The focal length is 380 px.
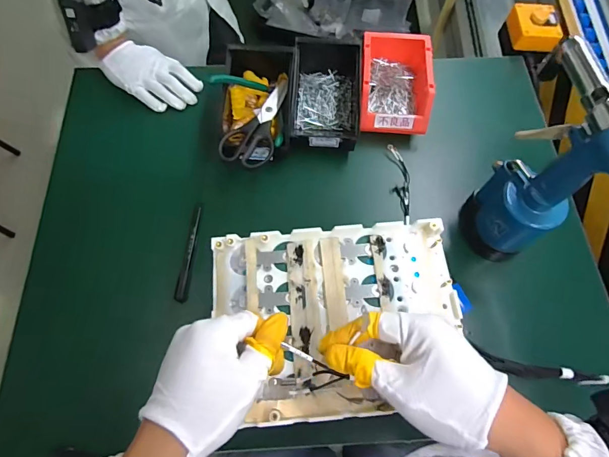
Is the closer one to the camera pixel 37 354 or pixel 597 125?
pixel 597 125

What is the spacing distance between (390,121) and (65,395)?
2.102 feet

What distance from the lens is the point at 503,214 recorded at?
46.8cm

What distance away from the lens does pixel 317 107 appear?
2.101ft

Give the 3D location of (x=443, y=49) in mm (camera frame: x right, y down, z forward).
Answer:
(500, -643, 1368)

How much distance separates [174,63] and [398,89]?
1.244 feet

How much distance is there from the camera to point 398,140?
2.062ft

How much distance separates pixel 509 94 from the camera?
753mm

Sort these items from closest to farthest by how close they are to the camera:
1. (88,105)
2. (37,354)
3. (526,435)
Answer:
(526,435), (37,354), (88,105)

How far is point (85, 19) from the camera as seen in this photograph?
1.880ft

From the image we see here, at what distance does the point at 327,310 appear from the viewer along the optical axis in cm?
36.5

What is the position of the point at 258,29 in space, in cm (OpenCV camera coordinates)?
(-19.1, -83.3, 159.3)

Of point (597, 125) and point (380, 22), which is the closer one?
point (597, 125)

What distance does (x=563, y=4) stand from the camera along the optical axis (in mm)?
745

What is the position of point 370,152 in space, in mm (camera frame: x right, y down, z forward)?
(105, -122, 610)

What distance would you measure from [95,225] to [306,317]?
0.416 meters

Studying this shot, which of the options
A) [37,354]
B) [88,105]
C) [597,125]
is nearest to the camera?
[597,125]

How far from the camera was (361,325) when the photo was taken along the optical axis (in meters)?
0.298

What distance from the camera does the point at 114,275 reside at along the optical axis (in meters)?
0.631

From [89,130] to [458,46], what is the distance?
1.260 metres

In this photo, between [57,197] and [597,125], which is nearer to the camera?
[597,125]

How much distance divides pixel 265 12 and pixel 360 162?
4.099ft

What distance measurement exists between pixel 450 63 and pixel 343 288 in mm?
661
